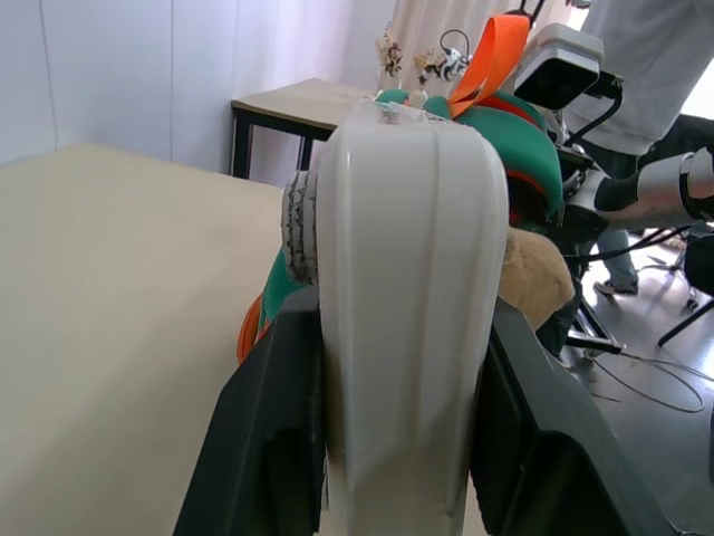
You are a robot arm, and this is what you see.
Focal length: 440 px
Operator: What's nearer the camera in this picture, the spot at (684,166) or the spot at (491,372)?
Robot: the spot at (491,372)
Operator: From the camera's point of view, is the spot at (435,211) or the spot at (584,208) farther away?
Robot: the spot at (584,208)
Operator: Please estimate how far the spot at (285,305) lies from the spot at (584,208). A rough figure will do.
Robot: 0.39 metres
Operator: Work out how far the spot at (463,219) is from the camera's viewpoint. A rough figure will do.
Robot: 0.06 metres
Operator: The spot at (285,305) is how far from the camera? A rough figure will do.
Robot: 0.08 metres
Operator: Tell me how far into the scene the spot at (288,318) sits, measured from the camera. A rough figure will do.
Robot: 0.07 metres
